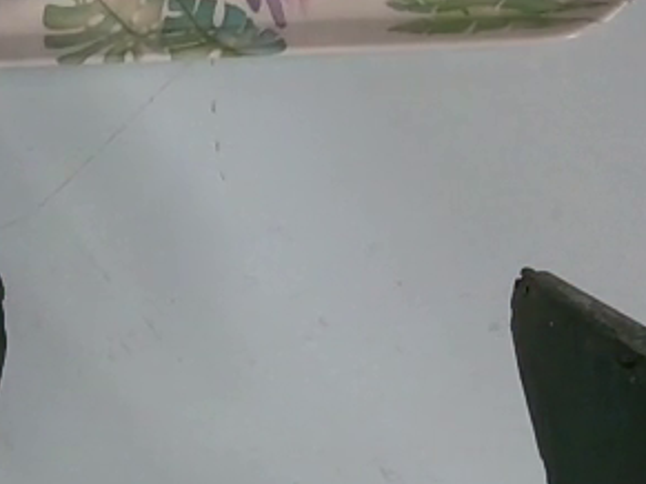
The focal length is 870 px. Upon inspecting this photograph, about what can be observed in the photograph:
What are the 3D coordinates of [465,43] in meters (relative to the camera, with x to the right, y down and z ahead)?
(0.050, -0.071, 0.309)

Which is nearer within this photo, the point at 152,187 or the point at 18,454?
the point at 152,187

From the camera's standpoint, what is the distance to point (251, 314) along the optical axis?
0.356m

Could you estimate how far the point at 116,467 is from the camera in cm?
37.6

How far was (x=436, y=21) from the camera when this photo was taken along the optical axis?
0.319 meters

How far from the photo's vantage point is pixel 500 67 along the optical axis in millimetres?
328

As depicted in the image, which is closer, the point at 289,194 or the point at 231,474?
the point at 289,194

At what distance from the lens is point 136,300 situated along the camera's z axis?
356 millimetres

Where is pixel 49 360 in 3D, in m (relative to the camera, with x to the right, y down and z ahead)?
(-0.116, 0.050, 0.364)

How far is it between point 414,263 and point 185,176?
9.7 centimetres

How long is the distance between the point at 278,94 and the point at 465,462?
17.0 centimetres

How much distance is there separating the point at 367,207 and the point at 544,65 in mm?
86

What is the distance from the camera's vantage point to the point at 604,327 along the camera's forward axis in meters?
0.116

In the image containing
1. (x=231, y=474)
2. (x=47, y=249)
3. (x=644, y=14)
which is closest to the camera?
(x=644, y=14)

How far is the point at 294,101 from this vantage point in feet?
1.093

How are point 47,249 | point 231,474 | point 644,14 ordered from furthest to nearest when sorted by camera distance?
point 231,474 > point 47,249 > point 644,14

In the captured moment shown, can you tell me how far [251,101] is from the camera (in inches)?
13.14

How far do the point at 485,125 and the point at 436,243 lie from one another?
0.050 metres

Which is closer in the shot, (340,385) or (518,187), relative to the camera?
(518,187)

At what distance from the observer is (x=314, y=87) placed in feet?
1.089

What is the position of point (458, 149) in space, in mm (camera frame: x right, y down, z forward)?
(52, -36, 336)

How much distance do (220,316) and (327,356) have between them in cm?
4.7
